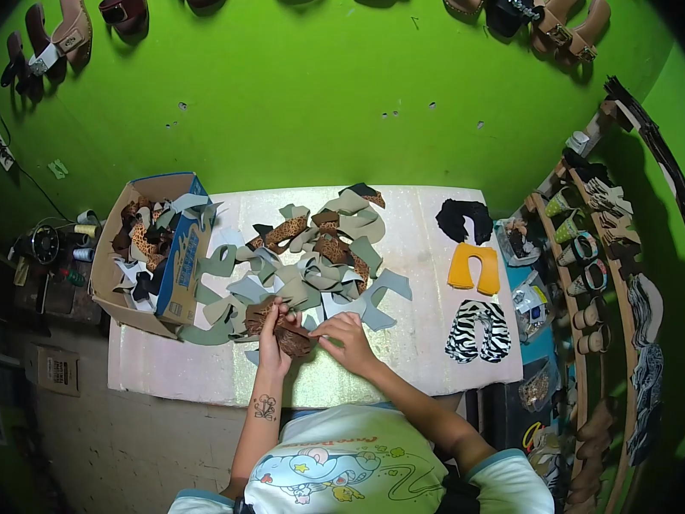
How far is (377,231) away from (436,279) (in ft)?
0.659

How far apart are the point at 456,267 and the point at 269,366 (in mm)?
527

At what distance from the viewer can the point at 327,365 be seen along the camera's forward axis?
0.568 meters

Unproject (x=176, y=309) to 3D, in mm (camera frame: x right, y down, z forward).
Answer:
(-371, 117, 500)

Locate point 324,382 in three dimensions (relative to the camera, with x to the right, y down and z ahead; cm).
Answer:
(-4.0, 28.4, 55.2)

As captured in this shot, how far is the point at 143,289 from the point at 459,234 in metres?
0.850

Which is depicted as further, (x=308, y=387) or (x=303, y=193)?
(x=303, y=193)

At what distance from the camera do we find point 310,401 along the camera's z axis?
1.731 feet

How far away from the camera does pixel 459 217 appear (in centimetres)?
70.4

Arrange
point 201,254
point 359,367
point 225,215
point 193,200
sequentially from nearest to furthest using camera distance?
1. point 359,367
2. point 193,200
3. point 201,254
4. point 225,215

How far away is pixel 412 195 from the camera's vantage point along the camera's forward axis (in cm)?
75.3

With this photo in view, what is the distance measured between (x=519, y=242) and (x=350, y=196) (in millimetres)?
622

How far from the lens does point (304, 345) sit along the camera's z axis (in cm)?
42.4

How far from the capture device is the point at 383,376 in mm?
410

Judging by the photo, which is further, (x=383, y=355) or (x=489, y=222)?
(x=489, y=222)

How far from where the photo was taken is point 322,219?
0.659 metres

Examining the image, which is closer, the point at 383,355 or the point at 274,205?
the point at 383,355

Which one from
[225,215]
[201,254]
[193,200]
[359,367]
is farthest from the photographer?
[225,215]

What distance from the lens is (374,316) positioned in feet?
2.027

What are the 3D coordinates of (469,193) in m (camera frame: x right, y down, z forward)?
(0.404, -0.200, 0.755)

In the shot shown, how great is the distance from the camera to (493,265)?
0.646 meters

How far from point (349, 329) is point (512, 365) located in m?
0.491

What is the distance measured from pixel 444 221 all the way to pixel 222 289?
0.632 meters
